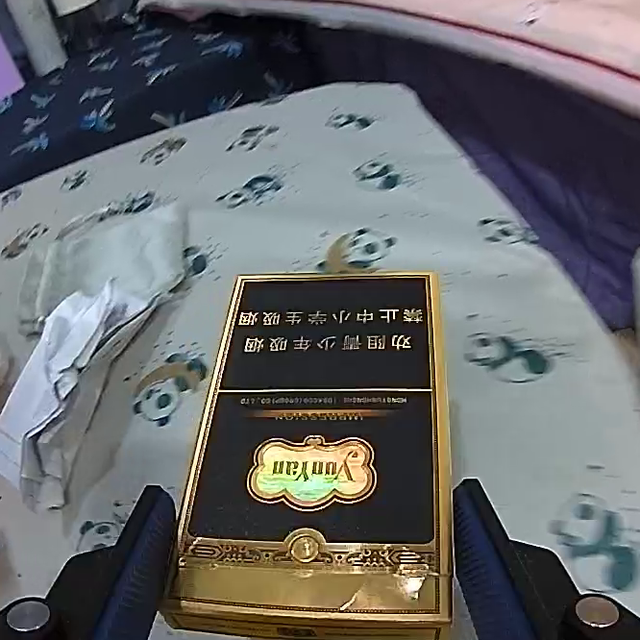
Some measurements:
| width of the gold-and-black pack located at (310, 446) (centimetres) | 5.3 |
